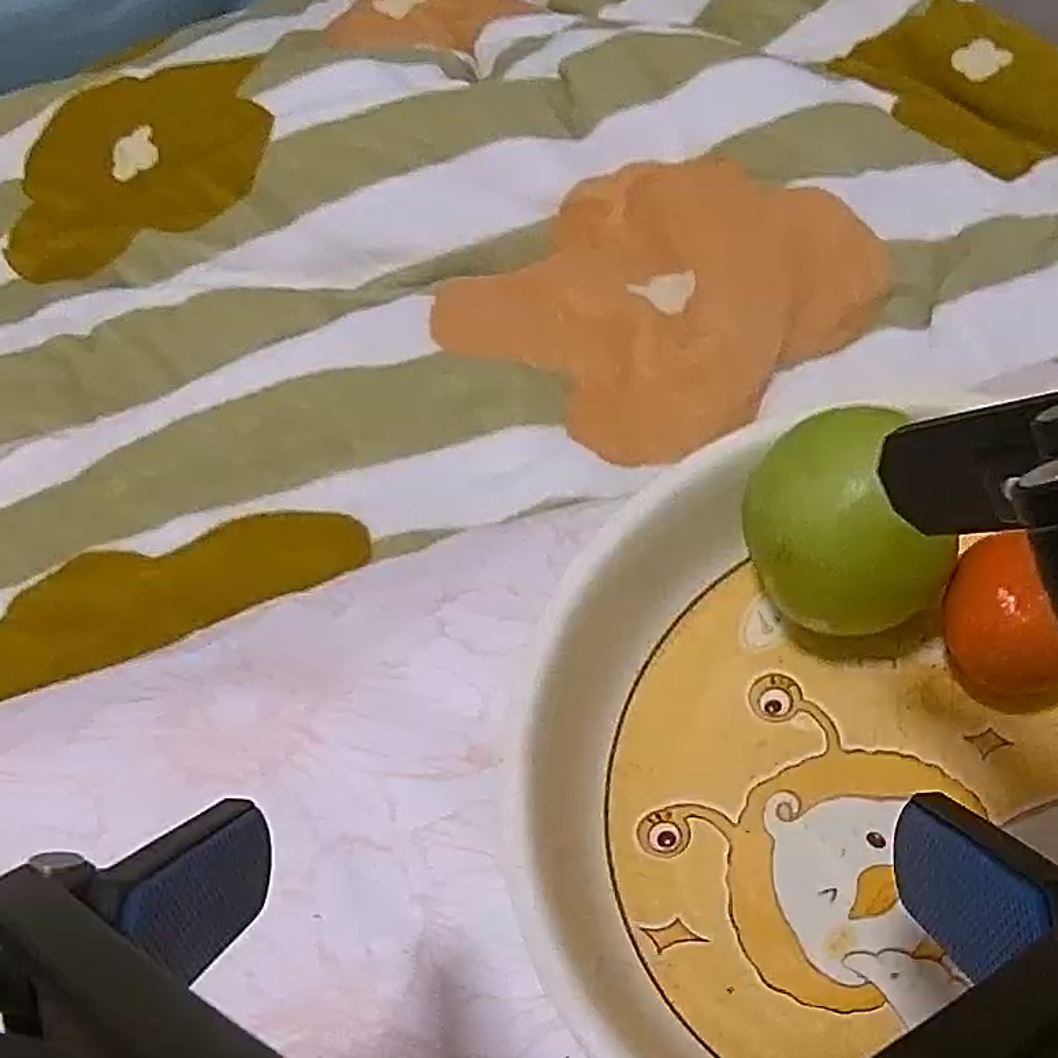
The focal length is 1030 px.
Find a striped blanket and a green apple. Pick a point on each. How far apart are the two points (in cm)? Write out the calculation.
Striped blanket: pixel (108, 358), depth: about 63.4 cm
Green apple: pixel (838, 562), depth: about 22.1 cm
Difference in the image plane: about 40.7 cm
Depth difference = 63.4 - 22.1 = 41.3 cm
Total distance = sqrt(difference in the image plane^2 + depth difference^2) = sqrt(40.7^2 + 41.3^2) = 58.0 cm
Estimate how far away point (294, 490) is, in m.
0.554
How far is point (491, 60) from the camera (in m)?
0.825
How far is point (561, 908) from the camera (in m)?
0.194
